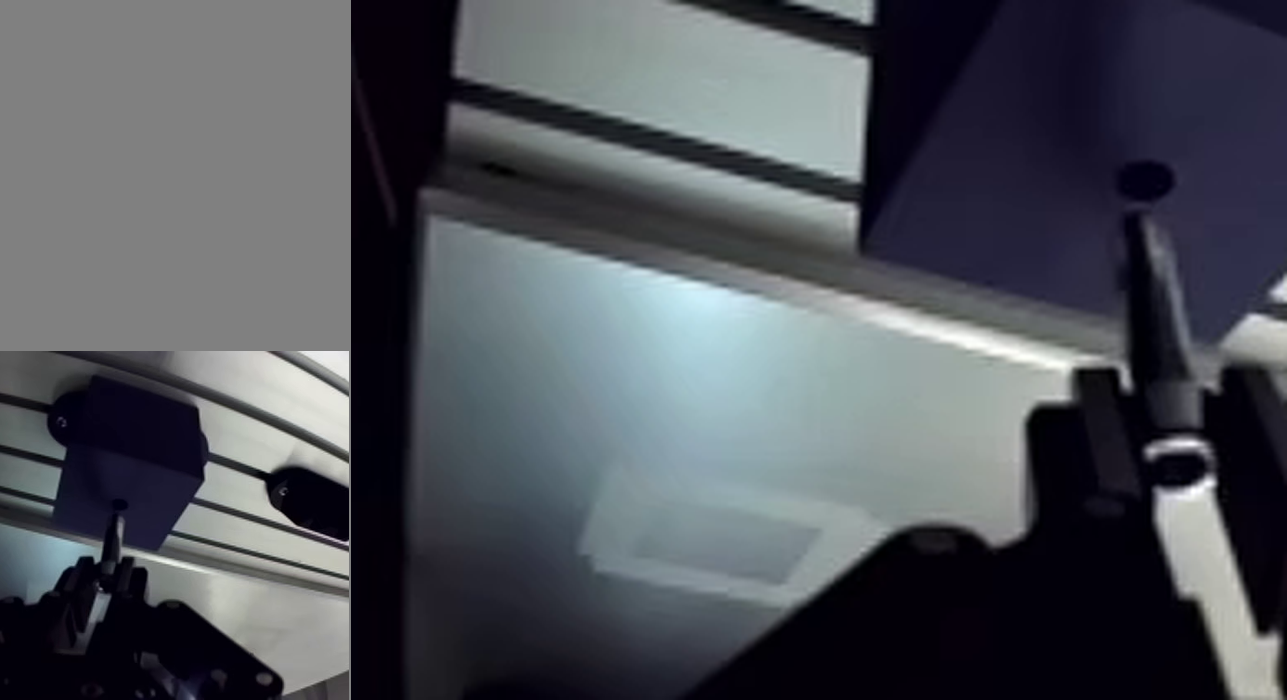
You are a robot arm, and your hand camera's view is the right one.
Query: Work out how far the dark block @ column 1156, row 17 is from the camera's viewpoint.
Result: 17.3 cm.
Query: What's the depth to the spot at pixel column 571, row 489?
Result: 43.6 cm.
Query: Less than 38 cm between the lens and the spot at pixel column 1020, row 108? (Y/N)
Result: Y.
Query: depth from camera for the spot at pixel column 501, row 608
Result: 53.6 cm.
Query: Is the spot at pixel column 924, row 344 farther from the camera than the spot at pixel column 1163, row 298, or is it the other way around?
Result: The spot at pixel column 924, row 344.
Query: Compute the depth of the spot at pixel column 611, row 4 in camera coordinates.
Result: 26.9 cm.
